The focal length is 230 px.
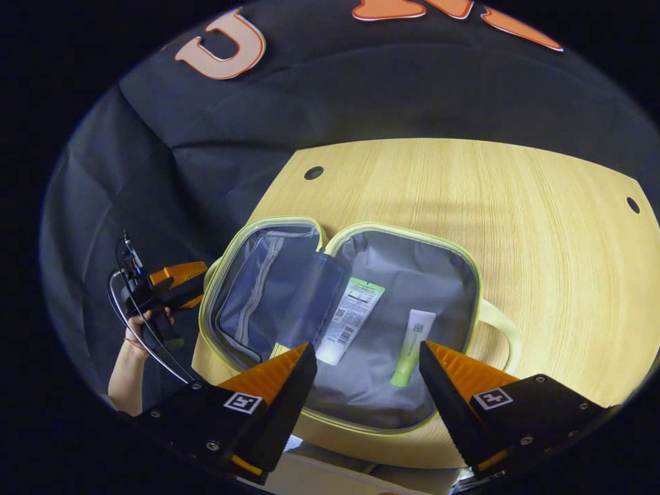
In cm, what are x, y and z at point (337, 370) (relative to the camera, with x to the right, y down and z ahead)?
(0.4, 19.9, 27.0)

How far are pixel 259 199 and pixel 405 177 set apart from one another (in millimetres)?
501

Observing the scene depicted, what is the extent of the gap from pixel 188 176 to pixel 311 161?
15.69 inches

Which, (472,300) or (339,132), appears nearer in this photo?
(472,300)

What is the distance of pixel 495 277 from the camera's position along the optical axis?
0.252m

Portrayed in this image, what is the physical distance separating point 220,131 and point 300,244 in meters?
0.440

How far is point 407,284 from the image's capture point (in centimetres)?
30.0

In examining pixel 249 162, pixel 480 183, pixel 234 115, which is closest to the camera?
pixel 480 183

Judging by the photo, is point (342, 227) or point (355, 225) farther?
point (342, 227)

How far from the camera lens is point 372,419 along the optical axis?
206 millimetres

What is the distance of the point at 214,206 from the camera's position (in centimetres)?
69.5

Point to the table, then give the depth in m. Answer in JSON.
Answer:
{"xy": [538, 240], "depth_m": 0.236}

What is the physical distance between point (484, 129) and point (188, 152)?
76.5 cm

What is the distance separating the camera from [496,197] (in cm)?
30.6

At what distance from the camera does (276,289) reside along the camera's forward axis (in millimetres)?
375

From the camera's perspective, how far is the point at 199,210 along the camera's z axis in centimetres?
68.8

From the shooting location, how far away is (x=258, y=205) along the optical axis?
0.590 metres

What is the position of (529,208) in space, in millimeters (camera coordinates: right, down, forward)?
(350, -85, 265)

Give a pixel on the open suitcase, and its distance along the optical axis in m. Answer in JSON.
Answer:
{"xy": [394, 405], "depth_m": 0.210}
